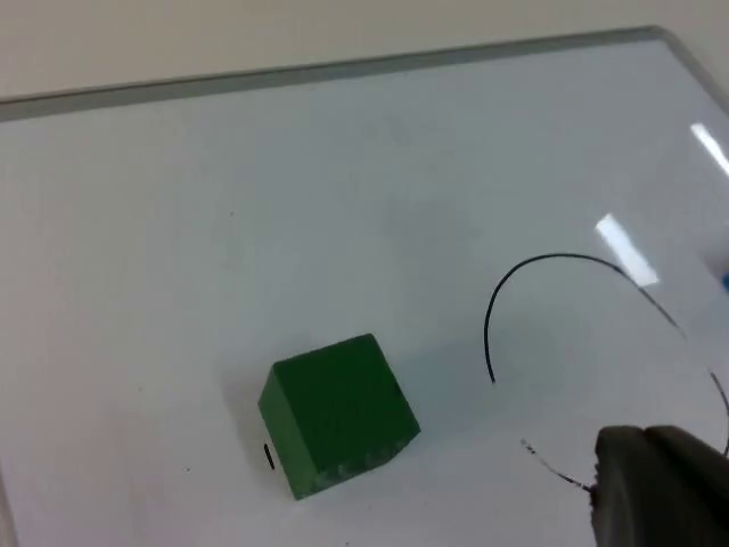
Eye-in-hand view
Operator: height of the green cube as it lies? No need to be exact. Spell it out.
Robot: Fifty-five millimetres.
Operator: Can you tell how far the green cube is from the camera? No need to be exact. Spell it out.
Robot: Two hundred eighty-seven millimetres.
